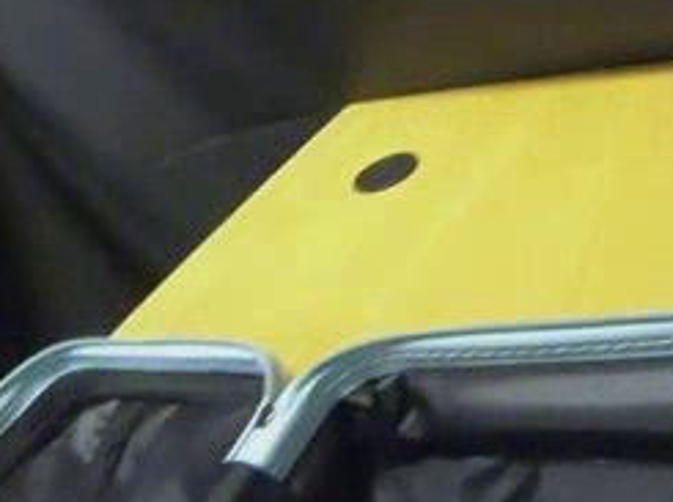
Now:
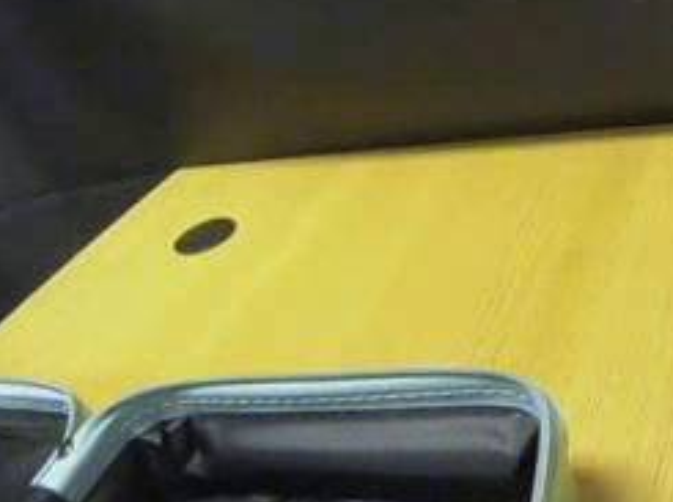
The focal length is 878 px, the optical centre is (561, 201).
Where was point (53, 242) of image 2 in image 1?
[220, 188]
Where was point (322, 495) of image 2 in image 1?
[558, 455]
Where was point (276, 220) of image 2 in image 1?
[462, 153]
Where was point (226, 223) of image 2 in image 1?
[407, 158]
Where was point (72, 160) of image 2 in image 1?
[237, 102]
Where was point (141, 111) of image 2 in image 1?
[307, 46]
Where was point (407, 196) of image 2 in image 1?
[608, 127]
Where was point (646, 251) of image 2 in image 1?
out of view
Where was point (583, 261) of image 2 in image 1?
out of view
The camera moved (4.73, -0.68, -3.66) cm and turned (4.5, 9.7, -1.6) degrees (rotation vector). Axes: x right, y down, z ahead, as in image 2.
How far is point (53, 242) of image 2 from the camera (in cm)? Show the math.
In image 1: (220, 188)
Lens distortion: too large to triangulate
Depth by eye: about 83.6 cm
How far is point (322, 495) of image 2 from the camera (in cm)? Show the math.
In image 1: (558, 455)
Lens distortion: too large to triangulate
Depth by eye: about 38.2 cm
